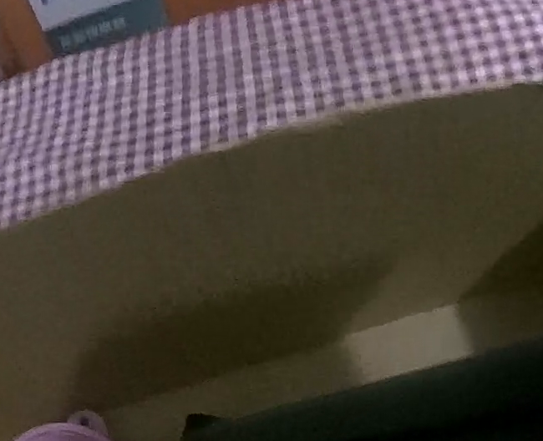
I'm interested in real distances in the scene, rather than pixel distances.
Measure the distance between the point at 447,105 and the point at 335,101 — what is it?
6.00 inches

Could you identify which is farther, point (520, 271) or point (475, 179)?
point (520, 271)

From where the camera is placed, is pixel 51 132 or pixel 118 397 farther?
pixel 51 132

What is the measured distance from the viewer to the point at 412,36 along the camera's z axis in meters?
0.30

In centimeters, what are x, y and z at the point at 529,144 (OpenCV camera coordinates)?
(6.8, -2.2, 15.8)

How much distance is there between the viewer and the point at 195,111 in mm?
307

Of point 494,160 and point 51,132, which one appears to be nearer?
point 494,160

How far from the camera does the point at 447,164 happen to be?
6.30 inches

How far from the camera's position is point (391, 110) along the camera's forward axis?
142mm

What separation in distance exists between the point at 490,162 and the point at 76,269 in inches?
4.47

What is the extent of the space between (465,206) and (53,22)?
1.325 ft

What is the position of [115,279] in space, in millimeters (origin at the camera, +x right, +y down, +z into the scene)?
(-43, 14, 168)

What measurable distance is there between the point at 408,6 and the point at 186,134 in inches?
5.19

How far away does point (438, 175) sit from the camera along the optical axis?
163mm

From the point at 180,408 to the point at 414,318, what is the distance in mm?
94

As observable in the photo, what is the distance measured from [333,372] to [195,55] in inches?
7.55

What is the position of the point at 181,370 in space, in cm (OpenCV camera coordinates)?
(-3.3, 5.1, 21.7)

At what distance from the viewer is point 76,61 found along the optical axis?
348mm

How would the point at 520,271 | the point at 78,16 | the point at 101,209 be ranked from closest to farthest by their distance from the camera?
the point at 101,209, the point at 520,271, the point at 78,16

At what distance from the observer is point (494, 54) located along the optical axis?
0.956ft

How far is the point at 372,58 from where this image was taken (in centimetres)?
30.3

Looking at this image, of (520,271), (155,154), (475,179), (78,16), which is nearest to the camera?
(475,179)

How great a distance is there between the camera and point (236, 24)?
1.103 feet
